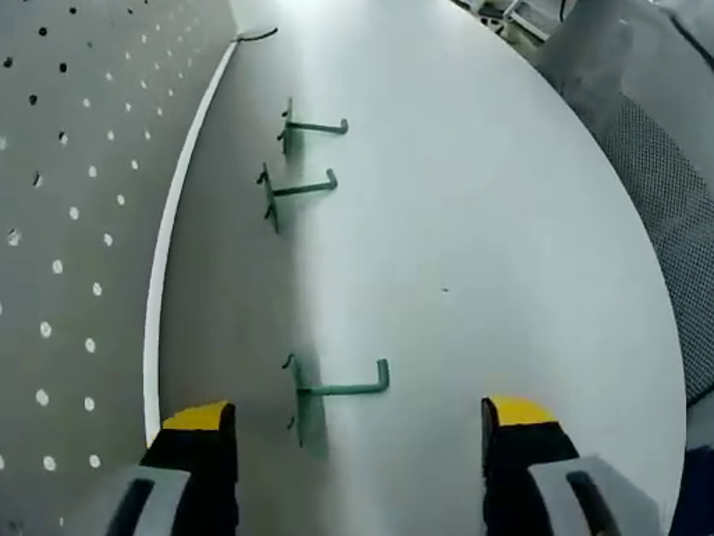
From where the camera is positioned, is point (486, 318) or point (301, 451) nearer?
point (301, 451)

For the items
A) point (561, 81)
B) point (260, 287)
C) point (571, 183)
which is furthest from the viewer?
point (561, 81)

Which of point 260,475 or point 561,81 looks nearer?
point 260,475

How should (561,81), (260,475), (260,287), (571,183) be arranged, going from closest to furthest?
(260,475)
(260,287)
(571,183)
(561,81)

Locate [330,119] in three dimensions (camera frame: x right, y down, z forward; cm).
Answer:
(-1.9, -10.9, 19.6)

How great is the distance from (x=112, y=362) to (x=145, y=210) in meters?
0.089

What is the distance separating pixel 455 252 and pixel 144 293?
173mm

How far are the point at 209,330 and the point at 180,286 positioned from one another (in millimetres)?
35

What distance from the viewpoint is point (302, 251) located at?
0.505 ft

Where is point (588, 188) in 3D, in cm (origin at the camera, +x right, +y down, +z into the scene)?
(17.4, -6.0, 16.6)

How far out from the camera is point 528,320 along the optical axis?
5.24 inches

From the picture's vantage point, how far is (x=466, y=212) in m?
0.160

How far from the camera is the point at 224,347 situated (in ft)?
0.441

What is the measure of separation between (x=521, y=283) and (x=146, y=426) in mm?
213

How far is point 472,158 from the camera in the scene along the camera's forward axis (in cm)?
17.6

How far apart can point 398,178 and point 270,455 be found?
16.6 cm

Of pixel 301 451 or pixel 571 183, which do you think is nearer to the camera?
pixel 301 451

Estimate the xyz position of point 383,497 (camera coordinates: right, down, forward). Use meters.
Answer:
(0.012, 0.104, 0.104)

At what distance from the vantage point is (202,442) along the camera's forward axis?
0.237 feet

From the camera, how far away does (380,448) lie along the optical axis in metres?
0.114

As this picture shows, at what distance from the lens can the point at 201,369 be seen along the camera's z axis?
130 millimetres

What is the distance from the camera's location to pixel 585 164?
0.176 m

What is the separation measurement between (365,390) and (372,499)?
54mm
